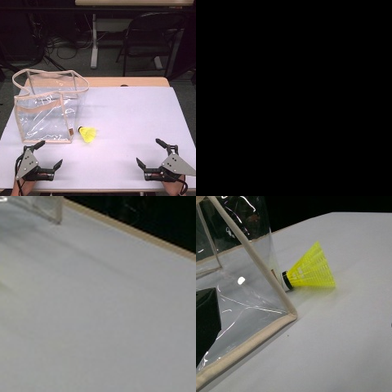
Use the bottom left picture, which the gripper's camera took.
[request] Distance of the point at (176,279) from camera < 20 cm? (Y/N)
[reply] N.
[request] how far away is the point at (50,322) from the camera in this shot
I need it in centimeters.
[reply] 29.4 cm.
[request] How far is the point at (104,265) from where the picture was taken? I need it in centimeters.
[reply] 41.9 cm.
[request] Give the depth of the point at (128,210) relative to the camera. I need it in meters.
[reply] 2.062 m.
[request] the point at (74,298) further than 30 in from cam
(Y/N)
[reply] N.
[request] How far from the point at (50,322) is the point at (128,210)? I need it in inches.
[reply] 72.6 in.
